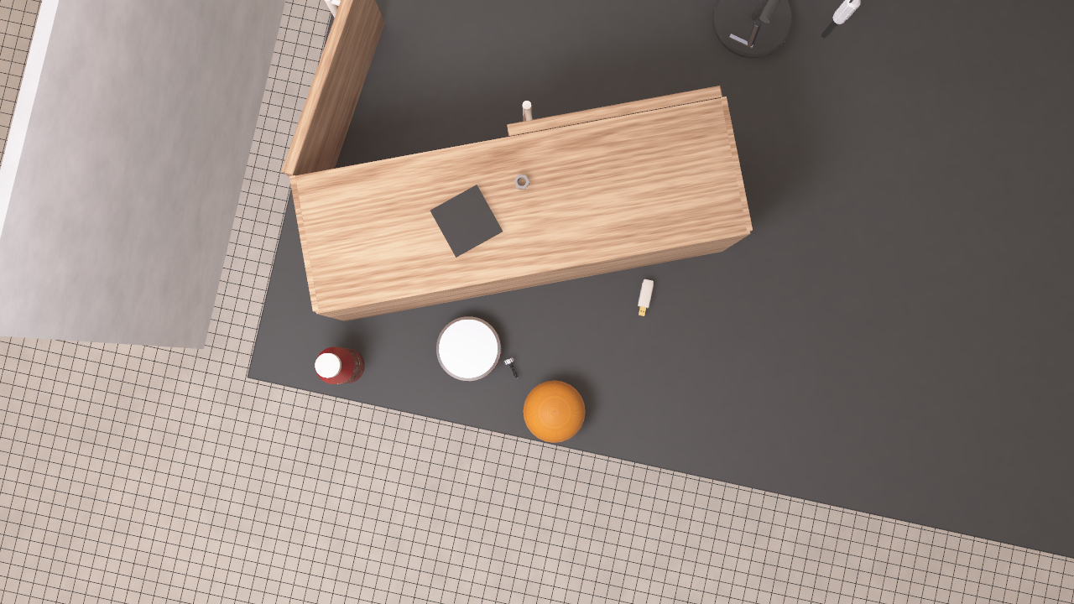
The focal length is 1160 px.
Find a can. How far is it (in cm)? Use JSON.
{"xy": [468, 348], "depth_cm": 151.6}
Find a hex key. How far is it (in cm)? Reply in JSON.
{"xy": [752, 37], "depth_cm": 121.5}
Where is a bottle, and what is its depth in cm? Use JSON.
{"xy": [339, 365], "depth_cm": 140.1}
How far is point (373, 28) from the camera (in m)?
1.523
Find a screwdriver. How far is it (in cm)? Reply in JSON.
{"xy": [841, 15], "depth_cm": 140.9}
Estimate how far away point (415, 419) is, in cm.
235.7
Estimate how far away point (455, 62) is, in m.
1.574
